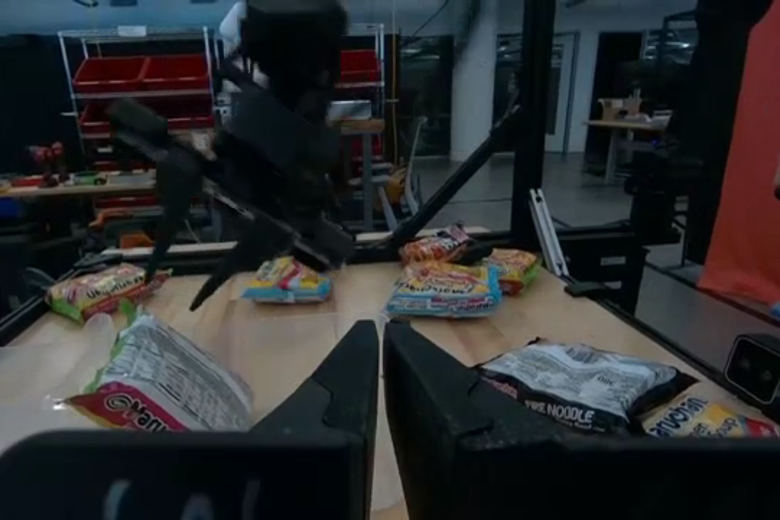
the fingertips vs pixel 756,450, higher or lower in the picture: higher
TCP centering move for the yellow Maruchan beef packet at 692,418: right 24.3 cm; down 16.4 cm
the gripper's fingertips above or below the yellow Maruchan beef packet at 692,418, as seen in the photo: above
